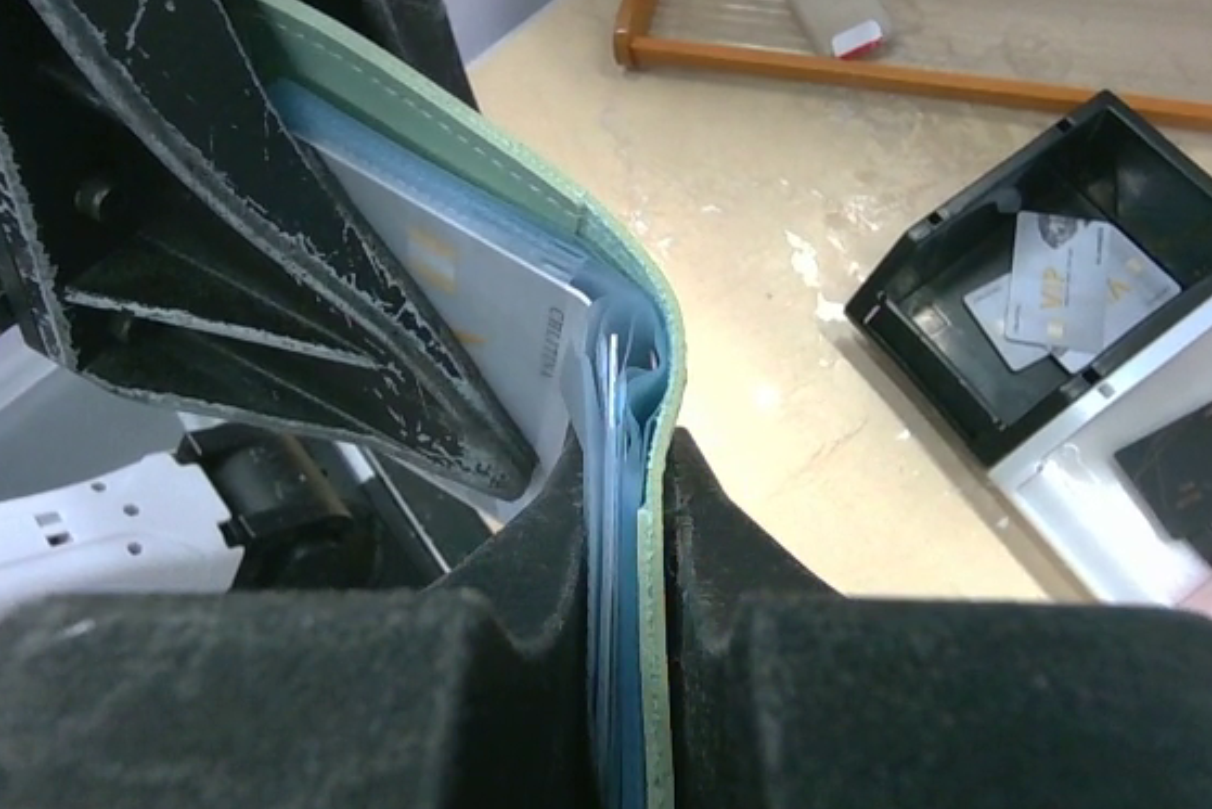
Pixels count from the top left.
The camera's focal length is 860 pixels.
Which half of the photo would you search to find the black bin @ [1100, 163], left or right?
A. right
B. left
A
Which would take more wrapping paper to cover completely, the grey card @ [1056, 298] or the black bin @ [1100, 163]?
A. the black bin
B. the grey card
A
